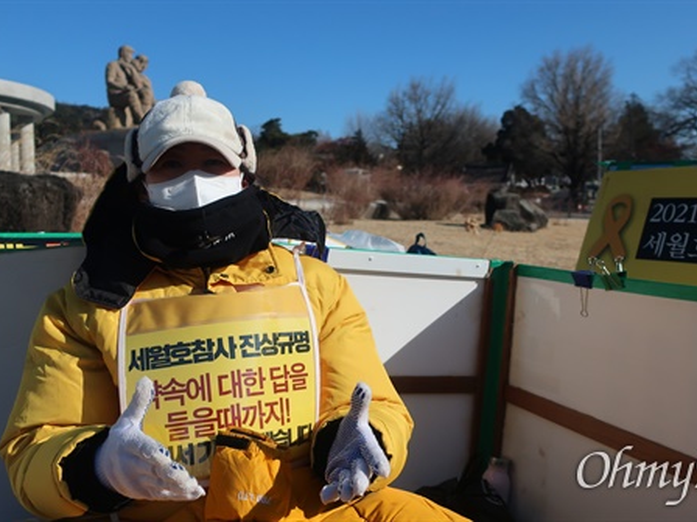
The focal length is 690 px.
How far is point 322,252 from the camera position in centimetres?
239

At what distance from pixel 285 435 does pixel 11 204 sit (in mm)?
3920

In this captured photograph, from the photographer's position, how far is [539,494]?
2.66 meters

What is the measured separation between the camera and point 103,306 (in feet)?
5.99

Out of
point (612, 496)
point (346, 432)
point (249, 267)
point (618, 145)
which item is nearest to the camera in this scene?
point (346, 432)

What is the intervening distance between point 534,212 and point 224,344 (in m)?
18.9

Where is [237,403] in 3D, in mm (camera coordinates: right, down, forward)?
(-296, 380, 1845)

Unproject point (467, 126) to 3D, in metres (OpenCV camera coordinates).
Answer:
(9.11, -10.29, 52.25)

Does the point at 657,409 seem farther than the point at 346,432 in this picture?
Yes

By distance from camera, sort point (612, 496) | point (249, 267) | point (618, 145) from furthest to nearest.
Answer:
point (618, 145)
point (612, 496)
point (249, 267)

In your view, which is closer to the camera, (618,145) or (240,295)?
(240,295)

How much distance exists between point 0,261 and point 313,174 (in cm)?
1840

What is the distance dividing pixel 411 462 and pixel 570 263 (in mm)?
9932

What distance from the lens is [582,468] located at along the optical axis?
2475mm

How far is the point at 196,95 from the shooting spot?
83.2 inches

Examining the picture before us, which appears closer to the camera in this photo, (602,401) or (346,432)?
(346,432)

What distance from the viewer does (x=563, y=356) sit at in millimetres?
2543

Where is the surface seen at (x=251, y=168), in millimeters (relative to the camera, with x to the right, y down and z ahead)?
(-303, -289, 2158)

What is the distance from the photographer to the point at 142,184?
2.08 meters

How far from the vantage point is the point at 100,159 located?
11344mm

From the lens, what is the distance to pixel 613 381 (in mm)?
2353

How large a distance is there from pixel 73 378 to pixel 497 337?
1.67 metres

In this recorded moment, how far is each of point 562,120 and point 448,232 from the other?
101ft
